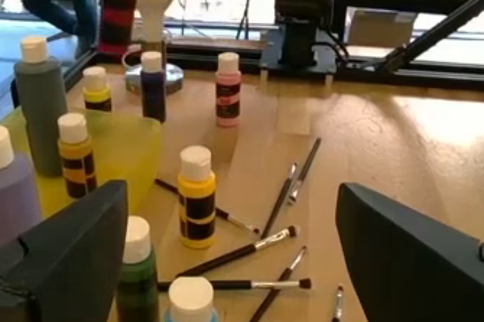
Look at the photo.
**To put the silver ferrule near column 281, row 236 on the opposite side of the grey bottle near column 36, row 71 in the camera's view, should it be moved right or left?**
left

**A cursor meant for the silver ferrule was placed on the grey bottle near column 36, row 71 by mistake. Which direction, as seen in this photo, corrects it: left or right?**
right

